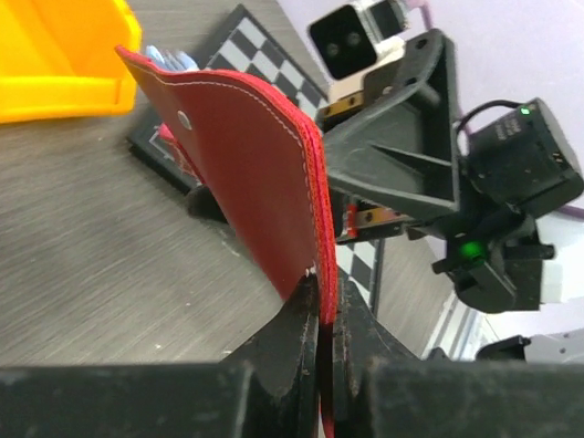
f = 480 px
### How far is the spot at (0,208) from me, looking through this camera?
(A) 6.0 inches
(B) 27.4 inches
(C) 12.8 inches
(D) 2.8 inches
C

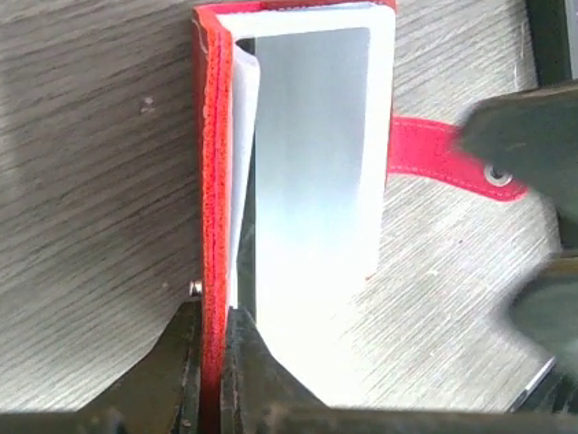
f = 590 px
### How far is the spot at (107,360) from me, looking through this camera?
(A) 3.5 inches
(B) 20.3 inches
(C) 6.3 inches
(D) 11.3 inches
C

